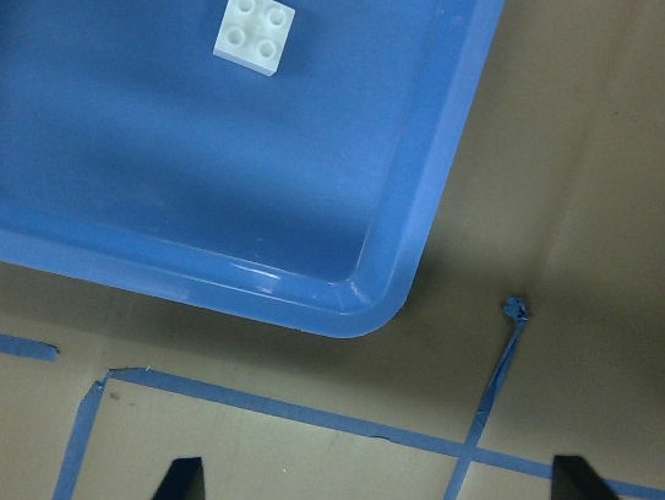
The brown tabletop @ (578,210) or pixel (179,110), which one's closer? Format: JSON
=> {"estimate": "pixel (179,110)"}
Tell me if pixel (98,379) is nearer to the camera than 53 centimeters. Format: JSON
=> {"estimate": true}
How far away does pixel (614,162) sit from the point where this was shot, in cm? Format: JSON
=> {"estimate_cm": 36.2}
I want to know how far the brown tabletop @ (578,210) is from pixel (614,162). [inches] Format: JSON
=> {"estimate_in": 1.5}
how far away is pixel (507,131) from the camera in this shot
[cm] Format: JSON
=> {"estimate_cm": 34.1}
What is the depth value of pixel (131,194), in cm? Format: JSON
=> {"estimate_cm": 29.6}
